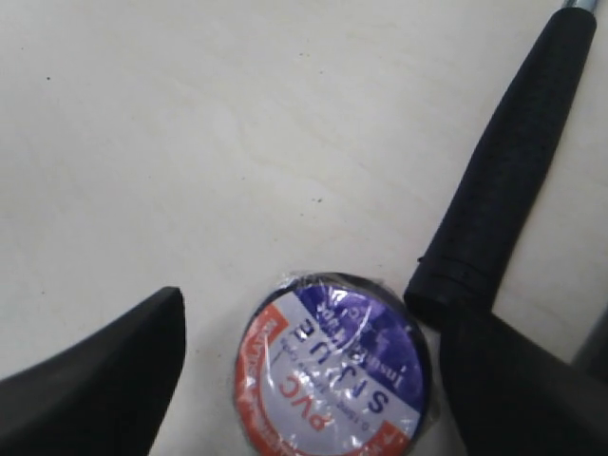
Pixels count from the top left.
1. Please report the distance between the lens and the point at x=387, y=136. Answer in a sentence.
The camera is separated from the point at x=387, y=136 by 0.172 m.
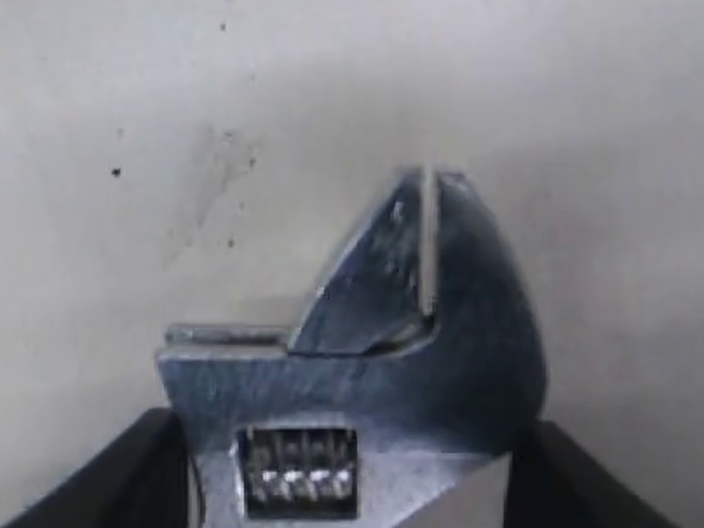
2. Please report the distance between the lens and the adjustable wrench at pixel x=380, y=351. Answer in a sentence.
The camera is separated from the adjustable wrench at pixel x=380, y=351 by 0.114 m.
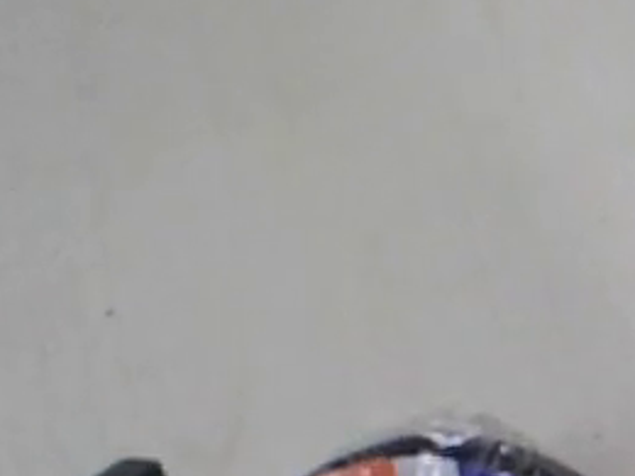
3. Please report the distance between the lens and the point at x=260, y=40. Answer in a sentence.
The camera is separated from the point at x=260, y=40 by 0.175 m.
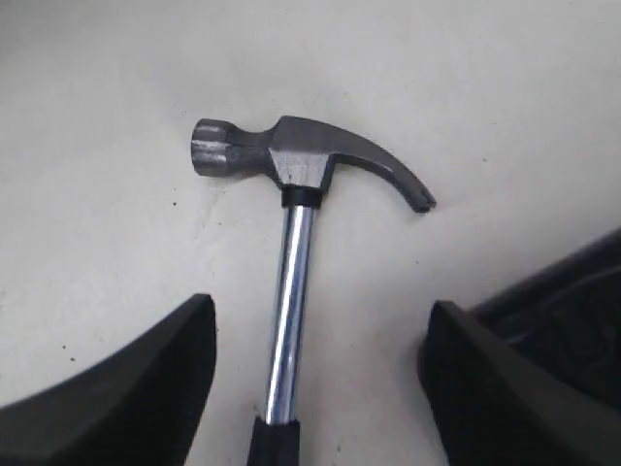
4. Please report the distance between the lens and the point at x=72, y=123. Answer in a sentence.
The camera is separated from the point at x=72, y=123 by 0.216 m.
